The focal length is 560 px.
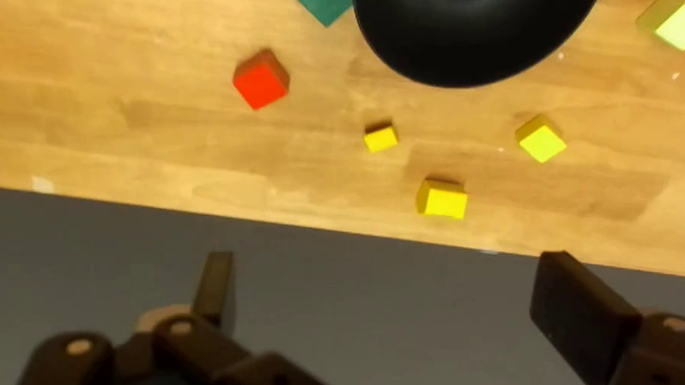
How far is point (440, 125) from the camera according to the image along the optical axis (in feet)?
1.832

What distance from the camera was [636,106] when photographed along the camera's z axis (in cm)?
54.7

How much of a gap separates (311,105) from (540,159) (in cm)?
22.7

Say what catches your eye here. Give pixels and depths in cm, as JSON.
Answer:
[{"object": "black bowl", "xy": [469, 33], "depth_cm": 47.6}, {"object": "table", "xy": [67, 116], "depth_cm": 54.8}, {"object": "yellow block", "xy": [441, 201], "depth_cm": 59.4}]

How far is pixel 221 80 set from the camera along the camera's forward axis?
0.523 meters

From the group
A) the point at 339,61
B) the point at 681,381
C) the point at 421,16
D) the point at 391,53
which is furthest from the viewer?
the point at 339,61

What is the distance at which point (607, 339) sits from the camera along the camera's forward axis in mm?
132

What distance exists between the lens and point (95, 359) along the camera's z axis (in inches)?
3.78

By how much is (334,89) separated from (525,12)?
17.1 cm

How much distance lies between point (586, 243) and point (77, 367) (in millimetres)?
663

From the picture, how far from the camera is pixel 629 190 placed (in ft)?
2.020

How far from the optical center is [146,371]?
0.344 ft

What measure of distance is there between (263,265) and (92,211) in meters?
0.247

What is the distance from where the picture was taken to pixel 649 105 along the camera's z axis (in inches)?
21.47

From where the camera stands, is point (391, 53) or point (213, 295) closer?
point (213, 295)

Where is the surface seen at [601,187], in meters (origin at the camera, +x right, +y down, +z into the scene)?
(0.268, -0.004, 0.612)

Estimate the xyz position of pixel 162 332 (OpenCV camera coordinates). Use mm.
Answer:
(-36, 28, 107)

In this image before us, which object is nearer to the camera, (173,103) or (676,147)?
(173,103)
